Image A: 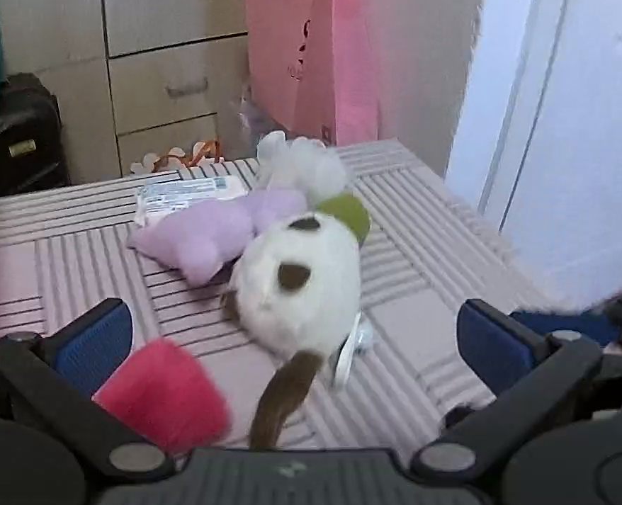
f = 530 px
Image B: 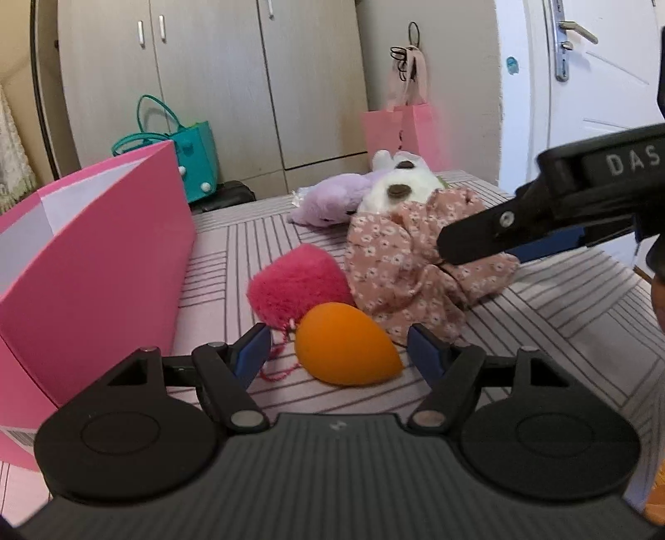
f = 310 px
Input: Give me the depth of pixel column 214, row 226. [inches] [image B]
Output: 13.4 inches
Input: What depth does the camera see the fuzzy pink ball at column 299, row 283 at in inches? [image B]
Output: 6.9 inches
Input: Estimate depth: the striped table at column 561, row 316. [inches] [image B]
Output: 6.6 inches
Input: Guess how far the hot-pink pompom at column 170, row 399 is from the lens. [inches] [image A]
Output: 9.3 inches
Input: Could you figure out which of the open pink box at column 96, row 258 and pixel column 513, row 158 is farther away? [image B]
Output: pixel column 513, row 158
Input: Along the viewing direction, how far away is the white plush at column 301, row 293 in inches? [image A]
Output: 10.5 inches
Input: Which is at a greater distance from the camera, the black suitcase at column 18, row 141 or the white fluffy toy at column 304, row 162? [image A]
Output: the black suitcase
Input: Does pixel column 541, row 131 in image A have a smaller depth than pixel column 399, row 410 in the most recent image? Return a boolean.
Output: false
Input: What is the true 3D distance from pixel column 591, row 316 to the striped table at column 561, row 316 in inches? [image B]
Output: 1.1 inches
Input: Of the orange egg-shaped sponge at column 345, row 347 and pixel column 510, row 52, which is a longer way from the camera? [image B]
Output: pixel column 510, row 52
